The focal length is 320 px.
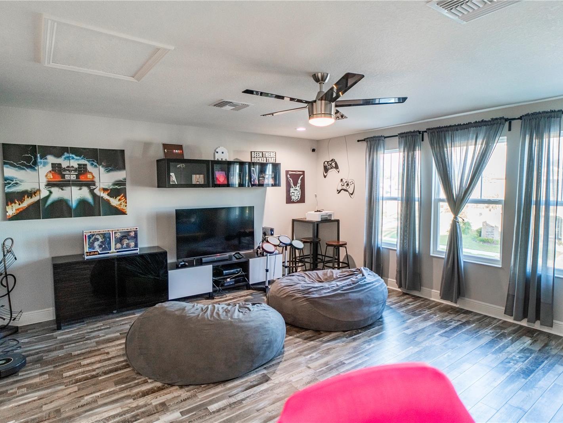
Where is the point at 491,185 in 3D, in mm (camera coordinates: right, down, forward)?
(2711, -335, 4074)

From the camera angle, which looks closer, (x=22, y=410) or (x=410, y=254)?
(x=22, y=410)

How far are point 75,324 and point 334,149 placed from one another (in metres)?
4.94

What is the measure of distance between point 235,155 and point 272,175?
2.34 feet

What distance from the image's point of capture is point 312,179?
261 inches

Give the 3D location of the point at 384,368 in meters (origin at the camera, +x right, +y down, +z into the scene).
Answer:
(0.35, 0.52, 1.07)

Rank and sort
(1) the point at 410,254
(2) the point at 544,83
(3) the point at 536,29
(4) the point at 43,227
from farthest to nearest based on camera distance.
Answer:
(1) the point at 410,254 → (4) the point at 43,227 → (2) the point at 544,83 → (3) the point at 536,29

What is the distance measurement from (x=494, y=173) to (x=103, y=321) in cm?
526

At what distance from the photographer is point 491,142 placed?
3.93 m

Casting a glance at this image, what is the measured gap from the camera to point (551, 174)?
3.46 meters

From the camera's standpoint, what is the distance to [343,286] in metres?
3.89

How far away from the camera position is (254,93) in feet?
8.09

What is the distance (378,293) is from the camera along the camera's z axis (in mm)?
3920

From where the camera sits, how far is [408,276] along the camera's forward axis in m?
4.84

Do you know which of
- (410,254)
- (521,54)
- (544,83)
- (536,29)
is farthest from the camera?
(410,254)

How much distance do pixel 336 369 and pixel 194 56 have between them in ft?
9.28

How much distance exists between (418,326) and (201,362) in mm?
2539

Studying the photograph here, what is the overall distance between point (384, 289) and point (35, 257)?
4349 mm

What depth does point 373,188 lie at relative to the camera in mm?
5394

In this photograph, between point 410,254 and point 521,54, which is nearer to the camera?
point 521,54

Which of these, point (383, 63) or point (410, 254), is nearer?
point (383, 63)

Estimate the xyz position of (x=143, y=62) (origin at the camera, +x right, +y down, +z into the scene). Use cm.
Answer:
(-104, -112, 247)

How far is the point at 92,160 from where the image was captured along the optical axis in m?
4.33
